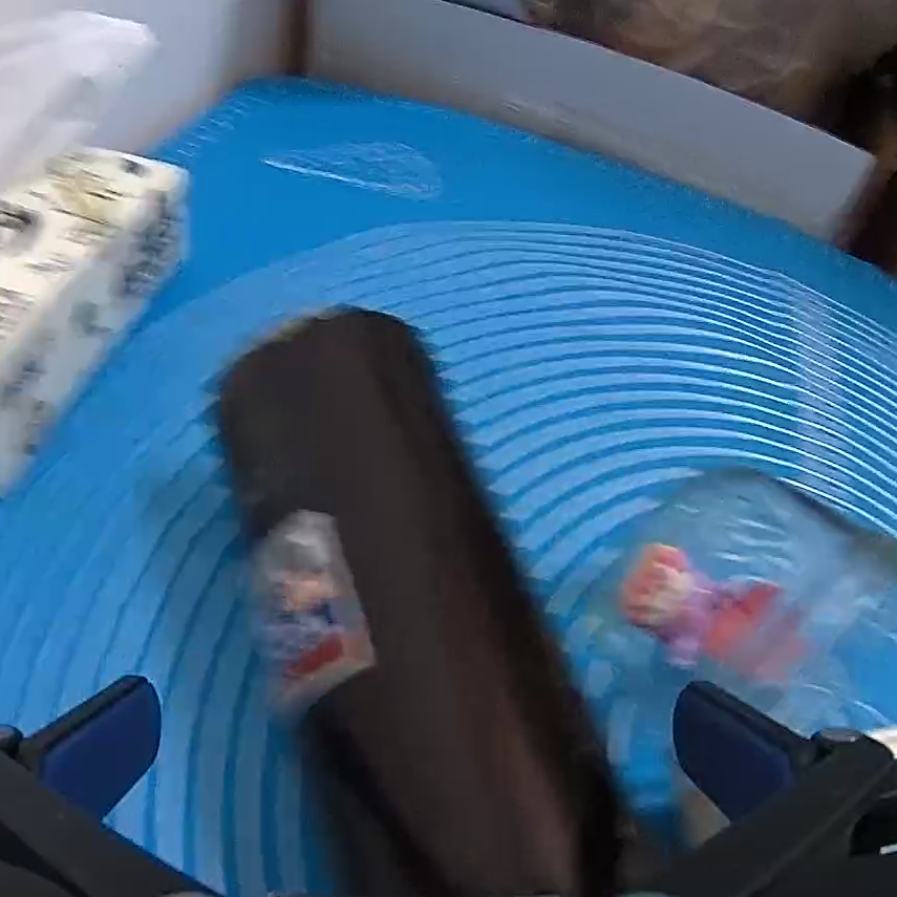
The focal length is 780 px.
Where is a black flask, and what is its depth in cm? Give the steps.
Position in the image: (409, 592)
Edges: (270, 679), (527, 584)
Apparent size = √((527 - 270)² + (679 - 584)²) = 274 px
Physical size ≈ 5.7 cm
Distance from the camera = focal length × physical size / apparent size = 780 × 5.7 / 274 = 16.2 cm
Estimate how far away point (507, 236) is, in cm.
34.3
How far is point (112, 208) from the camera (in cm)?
23.1
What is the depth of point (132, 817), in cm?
16.7
